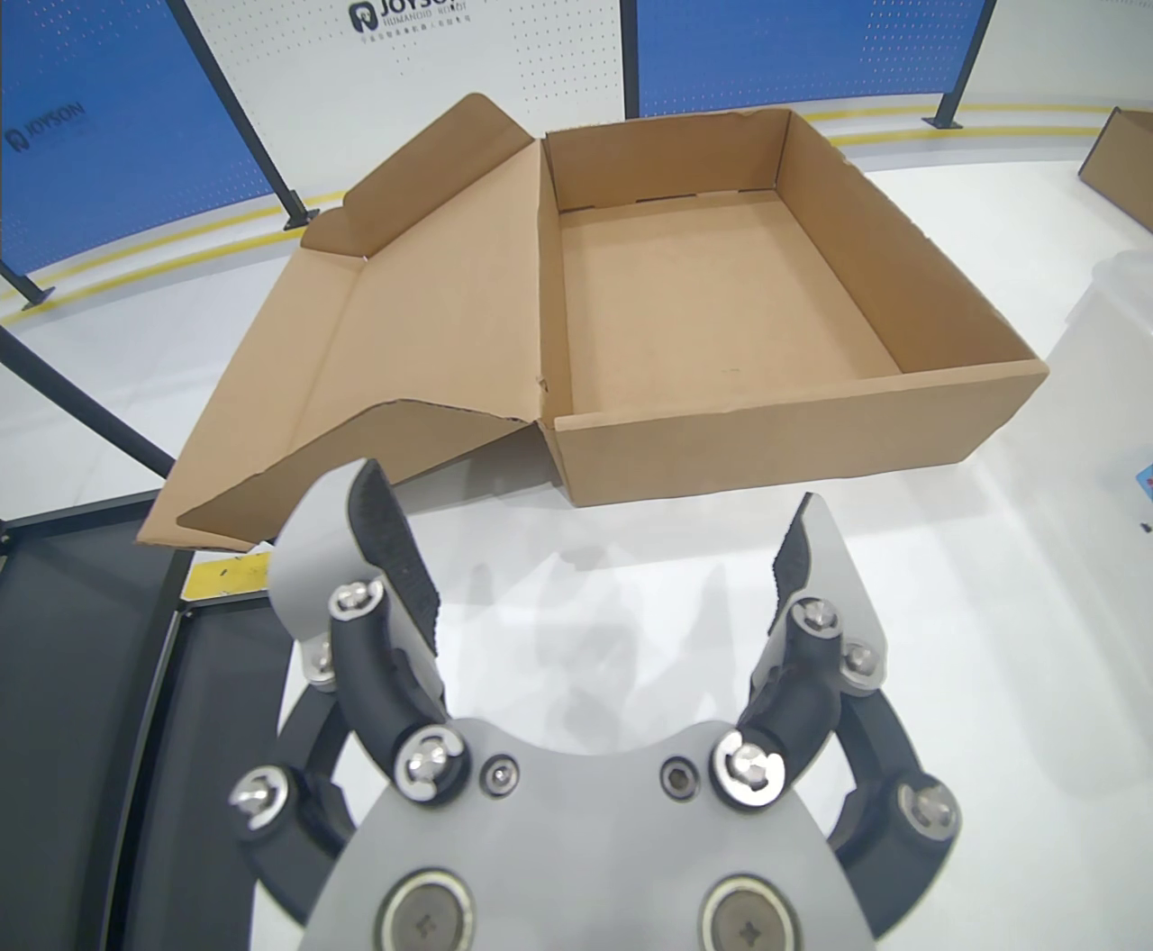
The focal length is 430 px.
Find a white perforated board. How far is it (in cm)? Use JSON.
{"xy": [334, 84], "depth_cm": 130.1}
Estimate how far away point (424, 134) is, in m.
0.330
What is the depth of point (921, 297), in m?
0.229
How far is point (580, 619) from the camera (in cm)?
20.2
